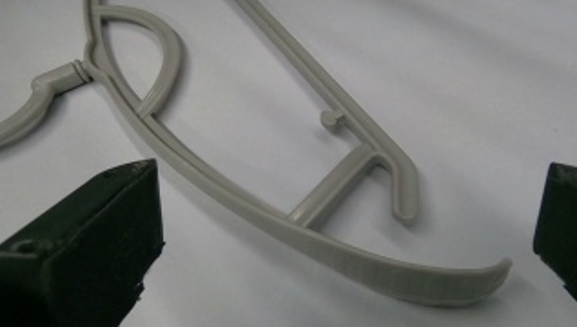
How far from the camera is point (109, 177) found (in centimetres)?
7.5

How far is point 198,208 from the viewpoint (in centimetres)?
17.3

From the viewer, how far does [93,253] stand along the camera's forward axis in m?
0.06

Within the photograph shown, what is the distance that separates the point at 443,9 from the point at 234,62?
130mm

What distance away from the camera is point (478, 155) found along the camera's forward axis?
16.9 centimetres

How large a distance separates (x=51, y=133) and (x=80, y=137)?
0.057ft

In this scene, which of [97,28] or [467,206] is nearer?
[467,206]

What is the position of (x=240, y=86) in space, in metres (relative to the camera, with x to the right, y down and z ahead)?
(-0.026, -0.042, 0.214)

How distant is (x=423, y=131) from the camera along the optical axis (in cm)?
18.0

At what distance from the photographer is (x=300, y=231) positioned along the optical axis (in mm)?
148

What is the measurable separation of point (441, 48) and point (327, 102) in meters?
0.07

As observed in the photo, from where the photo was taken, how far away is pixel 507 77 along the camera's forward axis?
19.3 cm

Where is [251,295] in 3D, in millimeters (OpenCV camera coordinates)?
(-13, 48, 148)

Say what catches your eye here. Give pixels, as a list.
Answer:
- flat hanger [287, 151]

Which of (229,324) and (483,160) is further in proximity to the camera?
(483,160)

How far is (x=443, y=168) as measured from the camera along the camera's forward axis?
0.550 feet

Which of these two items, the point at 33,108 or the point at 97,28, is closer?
the point at 33,108

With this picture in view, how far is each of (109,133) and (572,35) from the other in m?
0.25
